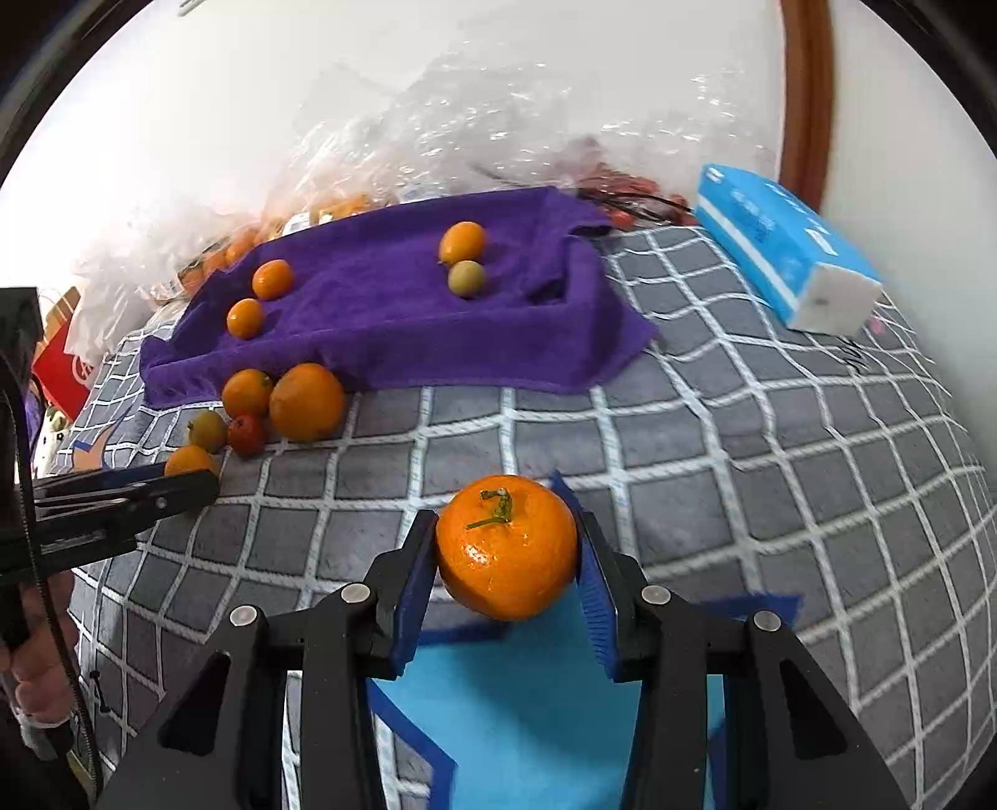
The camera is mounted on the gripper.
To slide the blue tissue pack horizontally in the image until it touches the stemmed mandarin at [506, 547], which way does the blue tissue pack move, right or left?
Left
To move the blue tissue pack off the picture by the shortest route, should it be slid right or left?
Right
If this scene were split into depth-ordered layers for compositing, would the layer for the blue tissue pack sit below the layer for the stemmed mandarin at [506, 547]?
Yes
